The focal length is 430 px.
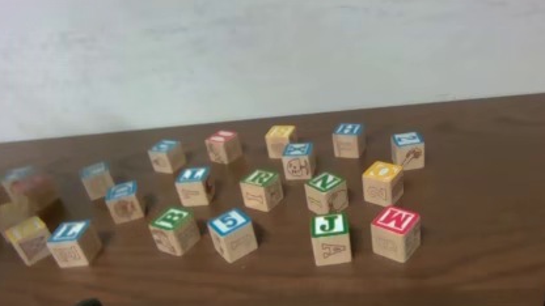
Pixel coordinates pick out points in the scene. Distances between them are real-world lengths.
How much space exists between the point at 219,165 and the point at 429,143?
0.827 feet

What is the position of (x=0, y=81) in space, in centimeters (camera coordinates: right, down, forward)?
(-40.0, -10.5, 67.8)

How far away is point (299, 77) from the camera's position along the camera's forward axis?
596 mm

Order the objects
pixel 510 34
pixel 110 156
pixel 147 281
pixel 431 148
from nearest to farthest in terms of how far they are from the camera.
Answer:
pixel 147 281
pixel 431 148
pixel 510 34
pixel 110 156

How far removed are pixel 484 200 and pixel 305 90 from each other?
0.303 meters

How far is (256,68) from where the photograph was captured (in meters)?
0.600

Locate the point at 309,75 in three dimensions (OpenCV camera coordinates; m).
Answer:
(0.053, -0.107, 0.593)

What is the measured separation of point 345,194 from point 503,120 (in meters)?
0.249

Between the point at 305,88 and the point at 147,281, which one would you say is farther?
the point at 305,88

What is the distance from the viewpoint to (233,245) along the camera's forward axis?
1.184 ft

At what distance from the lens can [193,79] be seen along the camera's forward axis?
0.624m

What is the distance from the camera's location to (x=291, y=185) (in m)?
0.458

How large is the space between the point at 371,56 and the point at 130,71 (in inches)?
13.39

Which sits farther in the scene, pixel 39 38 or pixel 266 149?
pixel 39 38

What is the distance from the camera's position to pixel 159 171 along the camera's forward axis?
0.537 m

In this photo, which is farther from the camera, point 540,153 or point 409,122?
point 409,122

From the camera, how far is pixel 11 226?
17.61 inches

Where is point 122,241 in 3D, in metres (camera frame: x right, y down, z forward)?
(-0.145, 0.087, 0.428)

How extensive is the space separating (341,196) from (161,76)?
1.169 ft

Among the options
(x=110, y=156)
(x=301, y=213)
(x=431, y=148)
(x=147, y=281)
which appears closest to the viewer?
(x=147, y=281)

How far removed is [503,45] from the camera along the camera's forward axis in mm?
530

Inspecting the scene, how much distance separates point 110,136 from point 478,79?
0.543 m

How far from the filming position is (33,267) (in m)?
0.418
